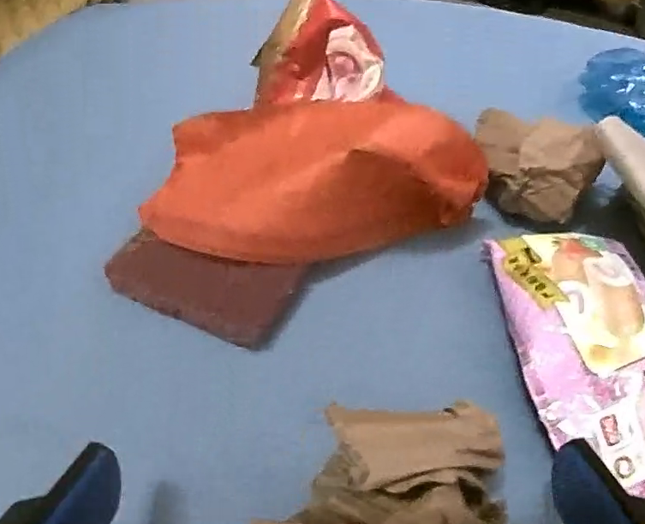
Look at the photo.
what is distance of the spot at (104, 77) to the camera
31.0 cm.
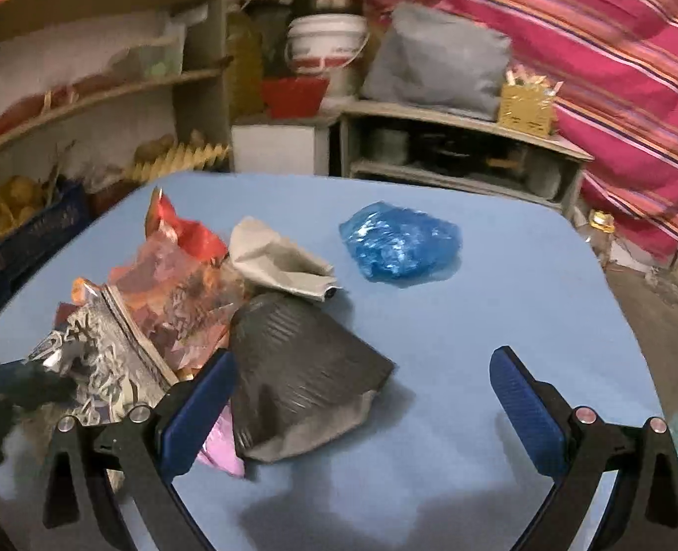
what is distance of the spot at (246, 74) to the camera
87.6 cm.
